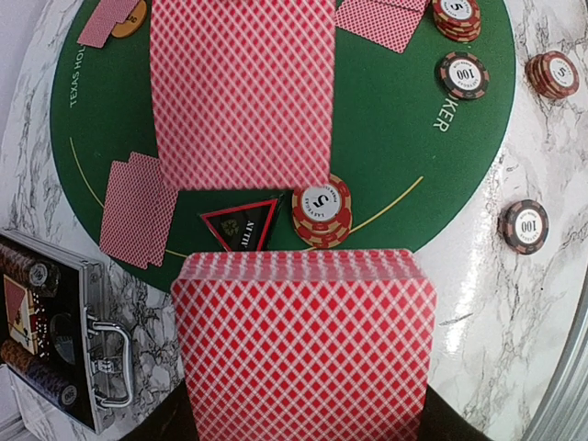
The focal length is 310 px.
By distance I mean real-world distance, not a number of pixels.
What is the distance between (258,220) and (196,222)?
0.057m

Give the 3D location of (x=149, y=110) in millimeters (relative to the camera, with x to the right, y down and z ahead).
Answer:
(-134, -104, 241)

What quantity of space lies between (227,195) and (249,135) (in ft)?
0.466

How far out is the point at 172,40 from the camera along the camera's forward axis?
84 millimetres

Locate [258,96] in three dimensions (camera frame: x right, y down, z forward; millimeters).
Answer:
(-13, -41, 91)

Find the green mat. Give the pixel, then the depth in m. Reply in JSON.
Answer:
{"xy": [395, 138], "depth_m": 0.209}

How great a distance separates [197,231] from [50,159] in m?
0.222

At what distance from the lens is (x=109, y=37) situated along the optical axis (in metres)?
0.248

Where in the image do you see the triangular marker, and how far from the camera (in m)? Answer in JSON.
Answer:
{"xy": [241, 223], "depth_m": 0.221}

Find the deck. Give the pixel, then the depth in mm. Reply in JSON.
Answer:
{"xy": [303, 344], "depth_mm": 67}

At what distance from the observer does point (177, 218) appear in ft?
0.790

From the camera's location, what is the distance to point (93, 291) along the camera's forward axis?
246 mm

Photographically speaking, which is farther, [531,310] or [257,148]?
[531,310]

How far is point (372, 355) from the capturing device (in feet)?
0.216

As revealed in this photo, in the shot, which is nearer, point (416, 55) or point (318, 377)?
point (318, 377)

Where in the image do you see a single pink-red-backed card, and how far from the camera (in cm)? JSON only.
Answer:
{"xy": [243, 92], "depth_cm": 9.1}

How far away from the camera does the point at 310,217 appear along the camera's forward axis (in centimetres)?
20.9

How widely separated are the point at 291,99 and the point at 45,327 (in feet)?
1.246

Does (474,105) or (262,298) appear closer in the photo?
(262,298)

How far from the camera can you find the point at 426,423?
0.064m

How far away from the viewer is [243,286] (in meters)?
0.067
